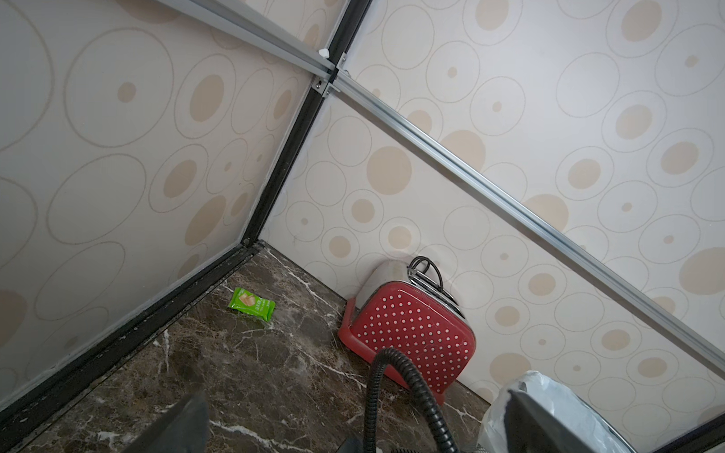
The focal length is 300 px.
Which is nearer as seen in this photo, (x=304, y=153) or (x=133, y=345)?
(x=133, y=345)

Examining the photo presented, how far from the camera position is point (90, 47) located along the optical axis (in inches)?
8.65

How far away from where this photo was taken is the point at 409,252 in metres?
0.761

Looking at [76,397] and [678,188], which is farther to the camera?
[678,188]

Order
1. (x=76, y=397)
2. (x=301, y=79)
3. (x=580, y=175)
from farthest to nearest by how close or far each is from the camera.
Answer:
1. (x=580, y=175)
2. (x=301, y=79)
3. (x=76, y=397)

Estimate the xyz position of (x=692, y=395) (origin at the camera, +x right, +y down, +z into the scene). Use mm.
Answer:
(813, 390, 733)

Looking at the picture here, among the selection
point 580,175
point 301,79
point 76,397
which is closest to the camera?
point 76,397

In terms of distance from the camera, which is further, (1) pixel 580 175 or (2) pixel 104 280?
(1) pixel 580 175

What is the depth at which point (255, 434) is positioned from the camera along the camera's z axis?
0.408m

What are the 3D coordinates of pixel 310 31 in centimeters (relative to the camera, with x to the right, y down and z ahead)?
(-8.9, -31.0, 52.3)

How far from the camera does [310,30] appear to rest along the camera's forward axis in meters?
0.521

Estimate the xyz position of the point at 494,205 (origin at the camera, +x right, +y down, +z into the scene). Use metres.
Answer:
(0.299, -0.042, 0.687)

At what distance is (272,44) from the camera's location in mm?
385

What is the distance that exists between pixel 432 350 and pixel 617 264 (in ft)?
1.511

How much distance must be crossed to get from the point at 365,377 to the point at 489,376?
0.419 meters

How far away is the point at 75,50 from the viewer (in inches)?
8.33

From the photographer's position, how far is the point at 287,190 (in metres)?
0.764

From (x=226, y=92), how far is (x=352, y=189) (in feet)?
1.242

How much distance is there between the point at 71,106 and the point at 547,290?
87.1cm

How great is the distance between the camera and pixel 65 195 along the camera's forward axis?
10.35 inches

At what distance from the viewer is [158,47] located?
0.889 ft

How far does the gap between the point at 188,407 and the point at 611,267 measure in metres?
0.861

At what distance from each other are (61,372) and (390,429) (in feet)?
1.685
